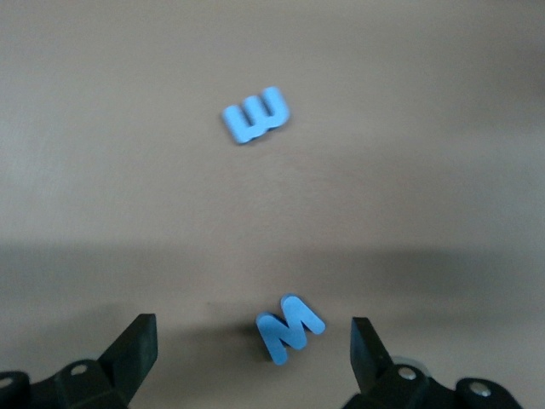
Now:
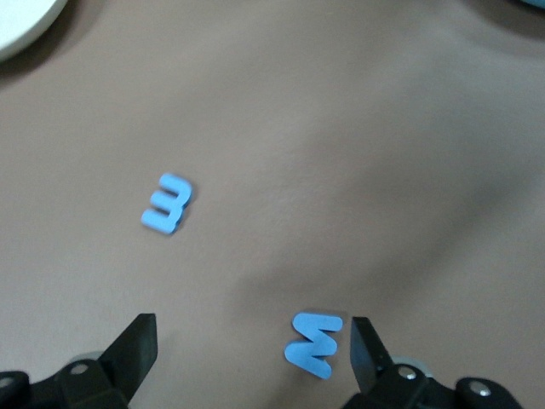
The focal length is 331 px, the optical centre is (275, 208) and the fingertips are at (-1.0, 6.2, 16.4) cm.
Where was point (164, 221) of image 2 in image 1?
[242, 129]
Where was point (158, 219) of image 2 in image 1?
[239, 122]
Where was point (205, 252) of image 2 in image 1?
[254, 184]
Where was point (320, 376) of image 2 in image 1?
[274, 358]
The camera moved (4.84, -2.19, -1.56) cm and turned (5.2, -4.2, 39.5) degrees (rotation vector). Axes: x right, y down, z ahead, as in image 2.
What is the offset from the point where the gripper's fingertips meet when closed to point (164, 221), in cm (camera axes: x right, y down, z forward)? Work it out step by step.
Match in image 1: (242, 129)
Lens distortion: small
With the camera's turn undone = (242, 129) rotated by (-5.2, 4.2, -39.5) degrees = (233, 188)
Parallax in x = 233 - 164 = 69 px
Pixels from centre = 233 - 275 = -42 px
Depth = (focal length * move right - pixels from centre * move ahead) / parallax = (331 * 4.84 - (-42) * (-1.56)) / 69 = (1602.04 - 65.52) / 69 = 1536.52 / 69 = 22.3 cm
Right of the camera = (x - centre x) * depth / focal length = (164 - 275) * 22.3 / 331 = -7.5 cm
Down from the camera = (y - centre y) * depth / focal length = (221 - 208) * 22.3 / 331 = 0.9 cm
From the fingertips = (right, down, depth) - fingertips = (-7.5, 0.9, 22.3) - (-1.0, 6.2, 16.4) = (-6.5, -5.3, 5.9) cm
Would closing now pinch that exact spot? no
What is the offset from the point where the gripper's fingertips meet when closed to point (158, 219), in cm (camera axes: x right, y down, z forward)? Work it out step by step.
Match in image 1: (239, 122)
Lens distortion: small
With the camera's turn undone = (239, 122) rotated by (-5.2, 4.2, -39.5) degrees = (227, 185)
Parallax in x = 227 - 158 = 69 px
Pixels from centre = 227 - 275 = -48 px
Depth = (focal length * move right - pixels from centre * move ahead) / parallax = (331 * 4.84 - (-48) * (-1.56)) / 69 = (1602.04 - 74.88) / 69 = 1527.16 / 69 = 22.1 cm
Right of the camera = (x - centre x) * depth / focal length = (158 - 275) * 22.1 / 331 = -7.8 cm
Down from the camera = (y - centre y) * depth / focal length = (219 - 208) * 22.1 / 331 = 0.7 cm
From the fingertips = (right, down, depth) - fingertips = (-7.8, 0.7, 22.1) - (-1.0, 6.2, 16.4) = (-6.8, -5.5, 5.7) cm
Would closing now pinch that exact spot? no
